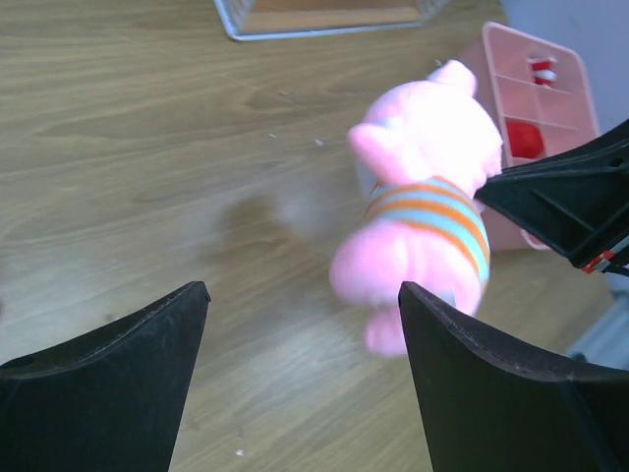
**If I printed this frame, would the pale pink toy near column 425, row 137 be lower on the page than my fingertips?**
no

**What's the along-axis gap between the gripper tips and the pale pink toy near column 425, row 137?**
0.109 m

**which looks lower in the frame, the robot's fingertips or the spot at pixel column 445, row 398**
the spot at pixel column 445, row 398

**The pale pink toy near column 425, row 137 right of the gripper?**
yes

